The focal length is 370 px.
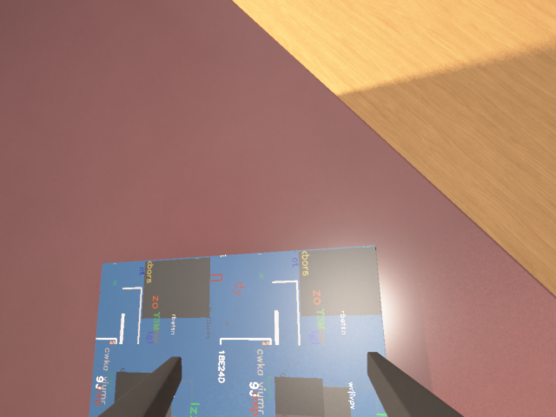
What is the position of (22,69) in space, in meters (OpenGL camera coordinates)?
(-0.305, 0.166, -0.441)

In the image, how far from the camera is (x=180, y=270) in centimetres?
29.9

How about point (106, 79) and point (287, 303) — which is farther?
point (106, 79)

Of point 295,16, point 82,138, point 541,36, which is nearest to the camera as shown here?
point 82,138

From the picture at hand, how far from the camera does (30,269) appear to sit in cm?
36.7

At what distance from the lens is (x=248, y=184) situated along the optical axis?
1.041 ft

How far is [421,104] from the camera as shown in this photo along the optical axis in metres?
1.02

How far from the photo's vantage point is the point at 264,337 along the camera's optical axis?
0.874ft

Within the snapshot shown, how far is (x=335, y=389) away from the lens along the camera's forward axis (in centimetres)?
24.5

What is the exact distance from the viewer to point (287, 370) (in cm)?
25.7

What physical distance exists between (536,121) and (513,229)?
285mm

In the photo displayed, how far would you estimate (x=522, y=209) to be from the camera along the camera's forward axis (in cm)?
89.1

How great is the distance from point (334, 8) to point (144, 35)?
3.144ft

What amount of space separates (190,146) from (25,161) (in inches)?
8.01

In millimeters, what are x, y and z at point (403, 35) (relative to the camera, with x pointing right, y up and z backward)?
(368, 508, -1085)

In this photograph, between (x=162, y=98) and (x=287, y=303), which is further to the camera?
(x=162, y=98)

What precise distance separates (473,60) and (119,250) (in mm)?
1049
